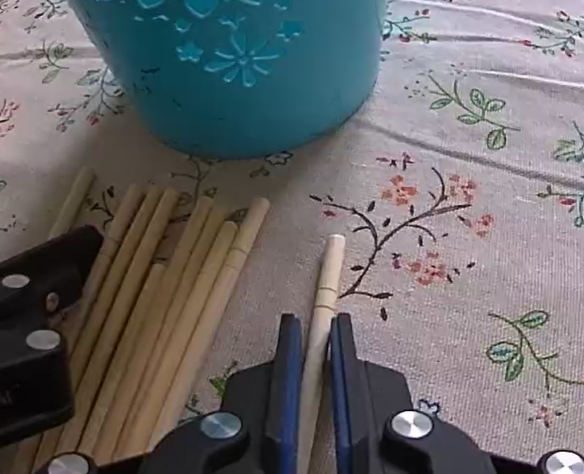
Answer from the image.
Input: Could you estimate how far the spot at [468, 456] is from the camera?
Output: 7 centimetres.
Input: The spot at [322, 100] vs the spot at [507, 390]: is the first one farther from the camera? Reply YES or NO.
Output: YES.
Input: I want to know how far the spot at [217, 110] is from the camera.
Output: 15 centimetres.
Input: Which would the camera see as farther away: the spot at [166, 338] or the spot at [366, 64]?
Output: The spot at [366, 64].
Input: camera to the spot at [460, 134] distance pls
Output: 16 centimetres.
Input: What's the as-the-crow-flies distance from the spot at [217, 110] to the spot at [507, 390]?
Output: 12 centimetres.
